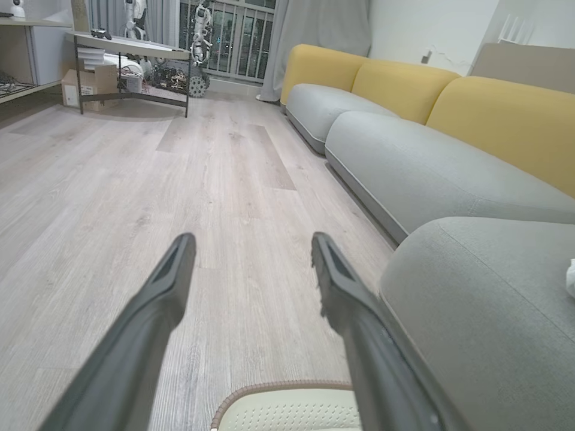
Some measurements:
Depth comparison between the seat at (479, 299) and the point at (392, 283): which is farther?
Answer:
The point at (392, 283)
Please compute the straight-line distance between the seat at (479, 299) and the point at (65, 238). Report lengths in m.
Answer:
Approximately 1.019 meters
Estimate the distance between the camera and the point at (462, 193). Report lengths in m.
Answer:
Approximately 0.928 meters
